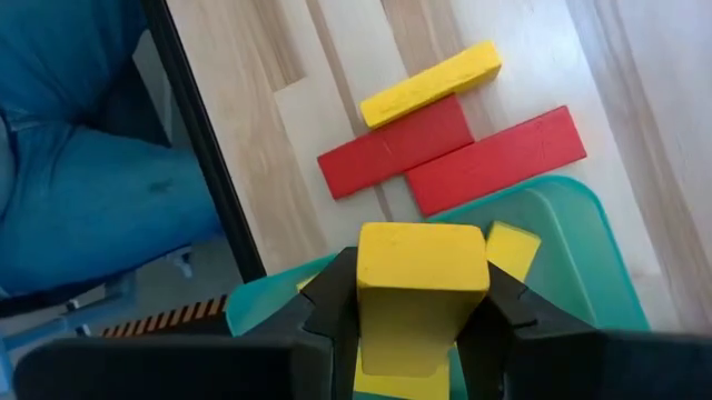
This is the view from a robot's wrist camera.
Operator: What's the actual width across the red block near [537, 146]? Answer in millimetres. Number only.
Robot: 28
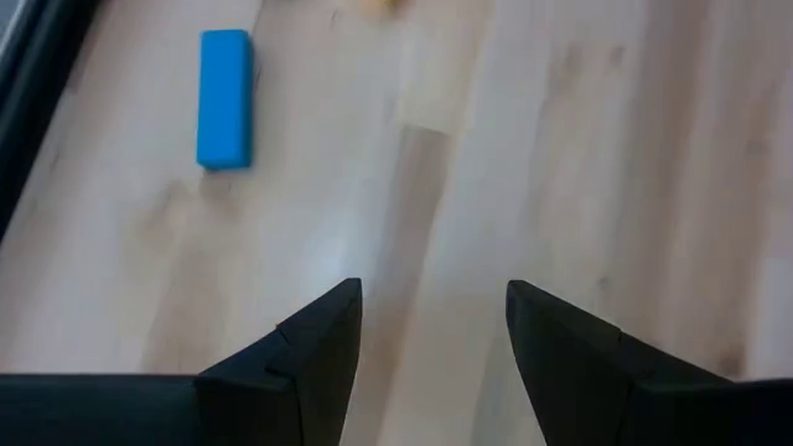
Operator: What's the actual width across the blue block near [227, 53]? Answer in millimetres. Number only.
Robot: 26
